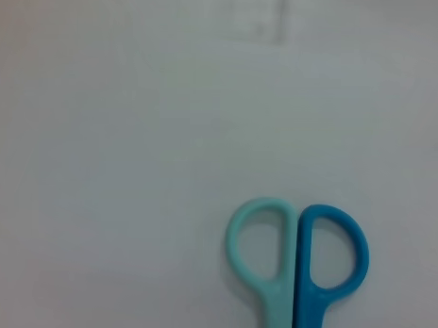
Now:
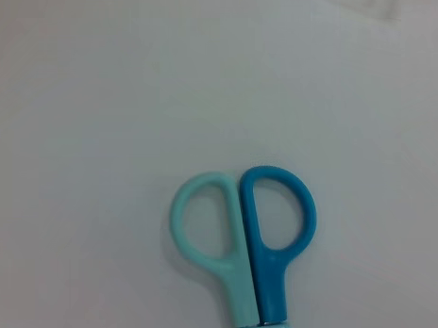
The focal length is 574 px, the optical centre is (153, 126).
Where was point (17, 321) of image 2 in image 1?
out of view
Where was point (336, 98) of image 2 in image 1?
[249, 127]
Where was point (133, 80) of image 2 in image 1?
[55, 155]
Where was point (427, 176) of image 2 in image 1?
[349, 182]
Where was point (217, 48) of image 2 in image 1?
[129, 105]
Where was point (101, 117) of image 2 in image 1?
[30, 198]
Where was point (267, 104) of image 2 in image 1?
[187, 148]
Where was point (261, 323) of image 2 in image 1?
out of view
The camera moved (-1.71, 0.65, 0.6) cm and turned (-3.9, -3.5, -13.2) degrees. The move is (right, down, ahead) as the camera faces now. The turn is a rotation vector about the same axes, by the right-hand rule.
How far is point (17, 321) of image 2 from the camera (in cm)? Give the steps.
Match in image 1: out of view, so can't triangulate
Depth by eye ≈ 20.3 cm
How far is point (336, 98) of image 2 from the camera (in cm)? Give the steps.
Match in image 1: (249, 127)
Lens distortion: small
With the camera's turn undone = (249, 127) rotated by (3.9, 3.5, 13.2) degrees = (287, 114)
Parallax in x = 287 − 336 = -49 px
Pixels from centre = 287 − 153 = 134 px
Depth = (focal length × move right − pixels from centre × move ahead) / parallax = (574 × (-1.71) − 134 × 0.6) / (-49) = (-981.54 − 80.4) / (-49) = -1061.94 / (-49) = 21.7 cm
